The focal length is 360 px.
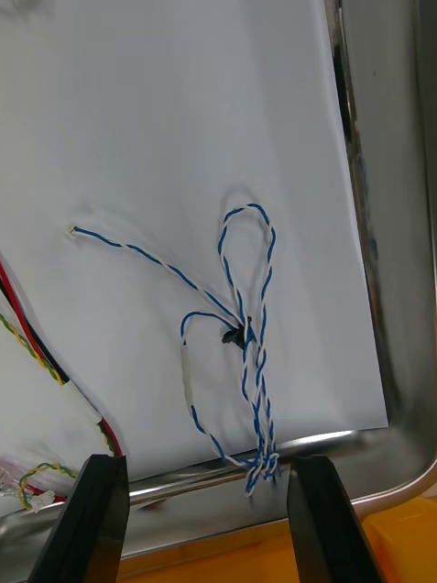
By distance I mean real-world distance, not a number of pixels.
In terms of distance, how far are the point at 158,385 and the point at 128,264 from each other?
0.186 feet

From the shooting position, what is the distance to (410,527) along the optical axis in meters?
0.188

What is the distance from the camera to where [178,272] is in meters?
0.143

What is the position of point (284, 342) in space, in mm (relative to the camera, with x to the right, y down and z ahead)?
(28, 22, 157)

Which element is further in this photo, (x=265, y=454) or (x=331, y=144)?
(x=265, y=454)

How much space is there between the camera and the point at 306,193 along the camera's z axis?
0.443ft

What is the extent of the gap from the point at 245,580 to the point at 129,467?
87 mm

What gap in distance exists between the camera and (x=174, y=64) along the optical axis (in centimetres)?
11.7

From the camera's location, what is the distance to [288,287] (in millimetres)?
148

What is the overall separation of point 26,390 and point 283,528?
5.11 inches

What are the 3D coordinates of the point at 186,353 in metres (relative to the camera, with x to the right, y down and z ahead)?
(-0.014, 0.027, 0.156)

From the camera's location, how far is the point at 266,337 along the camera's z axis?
0.509ft

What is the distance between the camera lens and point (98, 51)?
11.4cm

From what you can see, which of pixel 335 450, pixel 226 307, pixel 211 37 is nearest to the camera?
pixel 211 37

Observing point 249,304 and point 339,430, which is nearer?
point 249,304

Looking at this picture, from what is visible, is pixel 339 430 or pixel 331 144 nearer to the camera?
pixel 331 144

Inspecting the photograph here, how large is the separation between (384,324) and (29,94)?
15.7 centimetres

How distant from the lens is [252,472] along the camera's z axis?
0.569ft

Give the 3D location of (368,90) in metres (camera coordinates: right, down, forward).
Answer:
(0.049, -0.066, 0.119)

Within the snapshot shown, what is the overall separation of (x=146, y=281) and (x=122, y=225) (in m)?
0.024

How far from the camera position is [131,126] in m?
0.123

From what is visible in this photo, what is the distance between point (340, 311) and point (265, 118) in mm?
81

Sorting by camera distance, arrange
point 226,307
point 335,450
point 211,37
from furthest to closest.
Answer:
point 335,450
point 226,307
point 211,37
